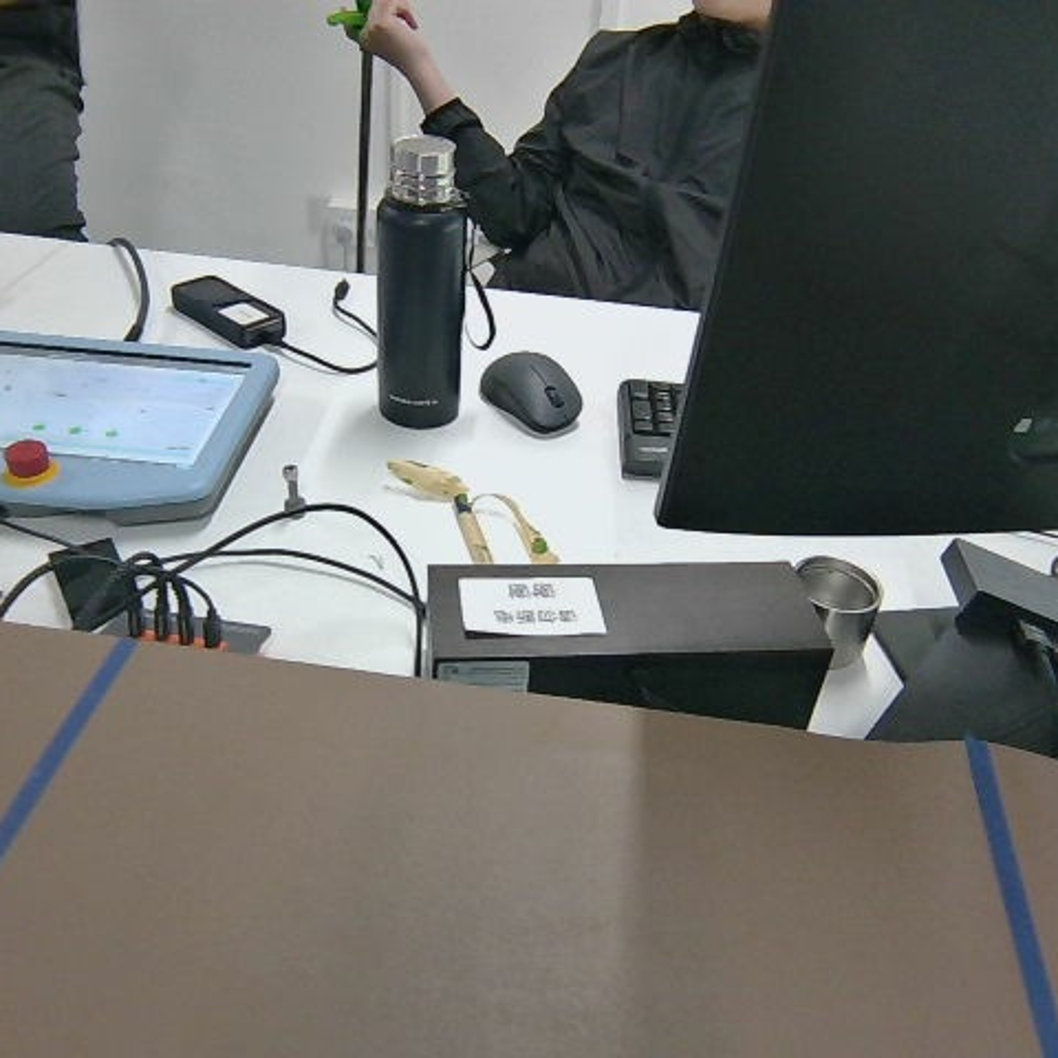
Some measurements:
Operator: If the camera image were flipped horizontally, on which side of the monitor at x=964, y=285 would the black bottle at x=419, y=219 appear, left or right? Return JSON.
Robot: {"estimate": "right"}
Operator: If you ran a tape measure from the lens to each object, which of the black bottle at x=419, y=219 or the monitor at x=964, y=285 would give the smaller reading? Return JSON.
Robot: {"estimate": "the monitor"}
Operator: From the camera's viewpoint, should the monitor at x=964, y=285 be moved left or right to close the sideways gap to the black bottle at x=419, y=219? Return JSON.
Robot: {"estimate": "left"}
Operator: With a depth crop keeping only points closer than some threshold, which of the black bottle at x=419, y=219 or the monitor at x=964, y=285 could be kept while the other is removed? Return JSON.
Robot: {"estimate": "the monitor"}
